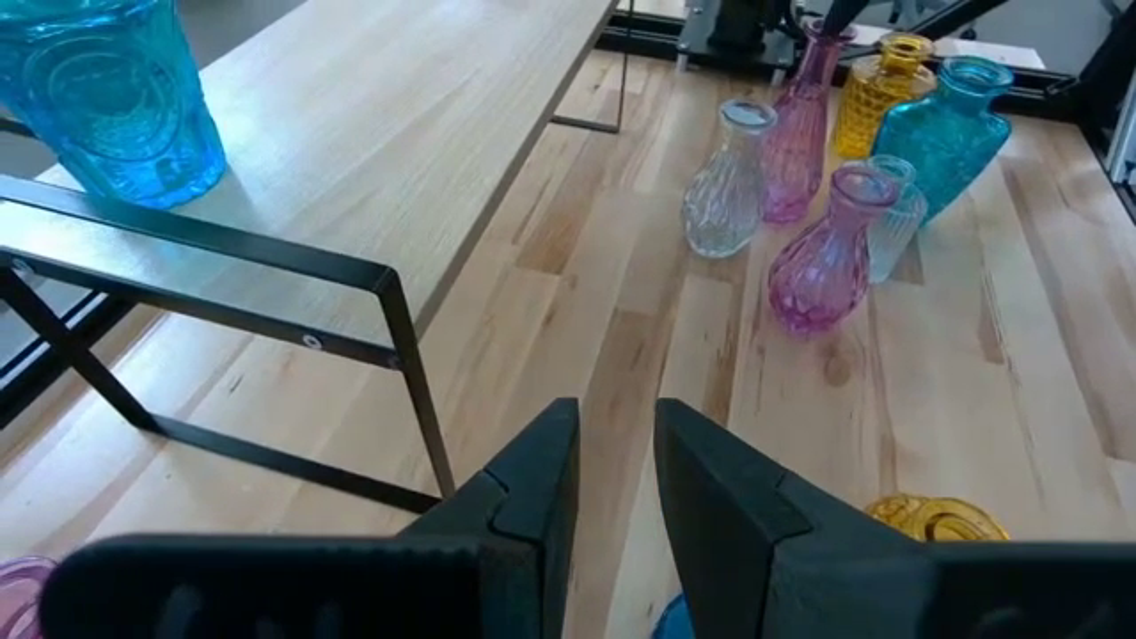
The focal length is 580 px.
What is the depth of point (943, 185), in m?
0.43
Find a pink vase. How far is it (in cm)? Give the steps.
Pixel: (819, 272)
Edges: (785, 327), (889, 176)
Size in pixels = sqrt((889 - 785)^2 + (327 - 176)^2) = 183 px
Real size ≈ 11.4 cm
Depth = focal length * real size / size in pixels = 580 * 11.4 / 183 = 36.1 cm
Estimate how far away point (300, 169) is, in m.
0.26
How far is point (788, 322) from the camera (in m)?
0.39
